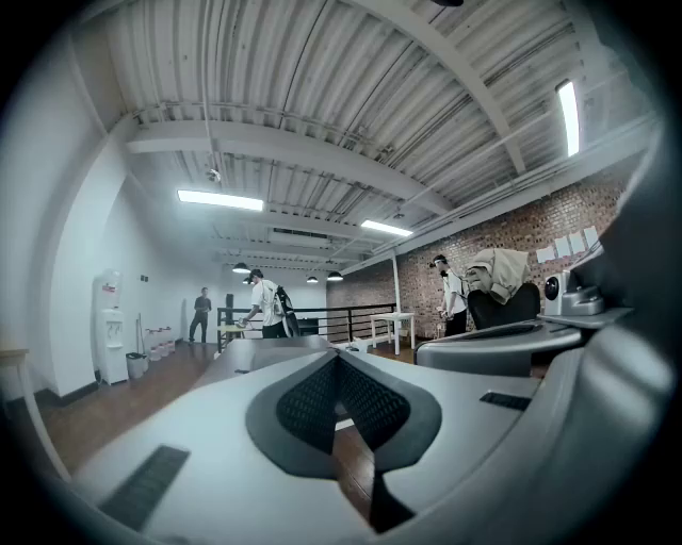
Measured from the camera, the spot at pixel [472, 243] is two hundred seventy-five centimetres away.
Between the spot at pixel [222, 196] and the spot at pixel [220, 233], the lens is nearest to the spot at pixel [222, 196].
The camera sees the spot at pixel [259, 146] at a depth of one hundred thirty-one centimetres.
In terms of distance to the camera, between the spot at pixel [454, 234] and the spot at pixel [263, 149] the larger belongs to the spot at pixel [454, 234].
